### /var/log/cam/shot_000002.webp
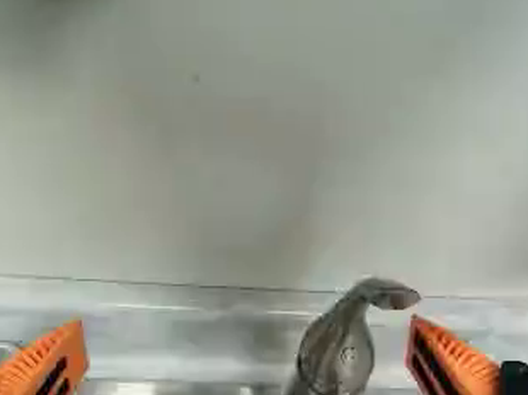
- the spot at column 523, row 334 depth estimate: 40.4 cm
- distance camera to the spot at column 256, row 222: 31.7 cm
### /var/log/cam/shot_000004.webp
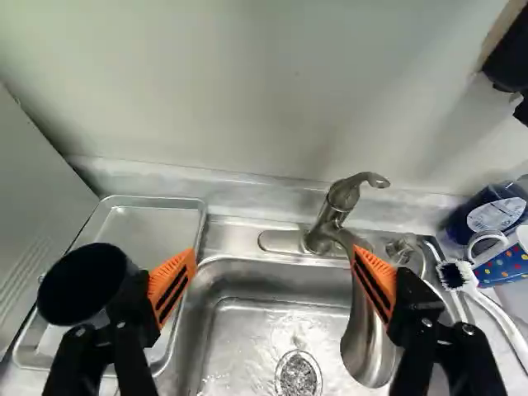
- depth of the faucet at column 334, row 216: 32.6 cm
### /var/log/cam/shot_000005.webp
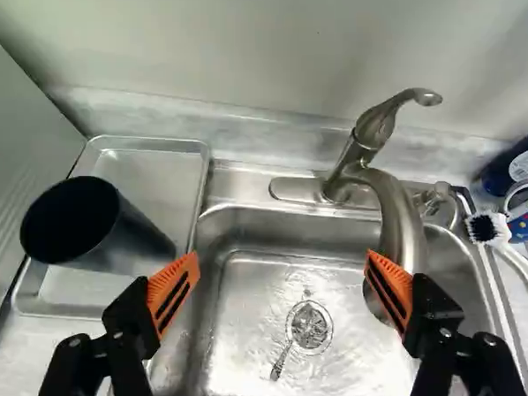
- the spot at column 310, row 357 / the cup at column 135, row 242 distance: 45.1 cm
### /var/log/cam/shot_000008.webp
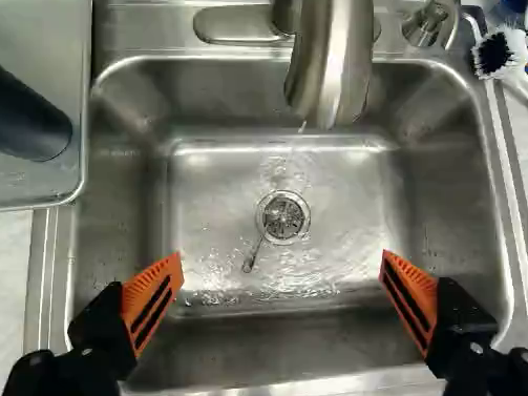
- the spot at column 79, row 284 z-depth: 28.3 cm
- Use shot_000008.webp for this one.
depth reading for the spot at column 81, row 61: 32.3 cm
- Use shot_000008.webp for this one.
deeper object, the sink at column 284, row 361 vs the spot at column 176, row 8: the spot at column 176, row 8
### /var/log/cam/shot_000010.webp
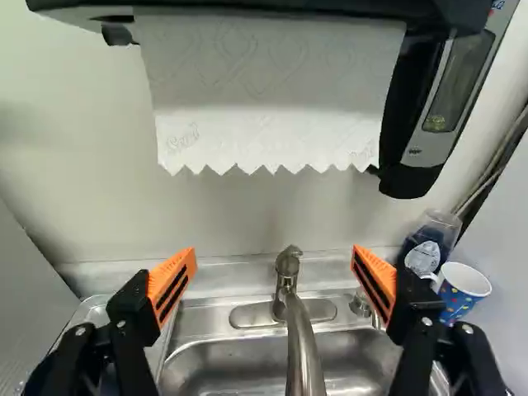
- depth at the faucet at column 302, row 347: 24.0 cm
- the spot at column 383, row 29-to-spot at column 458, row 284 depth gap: 25.0 cm
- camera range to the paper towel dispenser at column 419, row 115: 27.2 cm
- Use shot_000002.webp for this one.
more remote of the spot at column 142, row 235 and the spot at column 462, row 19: the spot at column 142, row 235
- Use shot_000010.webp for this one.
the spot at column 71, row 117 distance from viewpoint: 31.2 cm
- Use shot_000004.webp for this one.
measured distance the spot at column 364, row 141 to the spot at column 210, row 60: 27.7 cm
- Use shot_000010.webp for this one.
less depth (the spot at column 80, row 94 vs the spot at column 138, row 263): the spot at column 80, row 94
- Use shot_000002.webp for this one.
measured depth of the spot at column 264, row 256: 34.5 cm
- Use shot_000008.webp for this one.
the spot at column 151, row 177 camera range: 48.3 cm
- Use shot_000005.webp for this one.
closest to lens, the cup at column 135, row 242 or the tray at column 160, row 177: the cup
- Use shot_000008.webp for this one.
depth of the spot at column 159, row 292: 15.5 cm
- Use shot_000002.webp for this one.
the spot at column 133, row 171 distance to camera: 27.6 cm
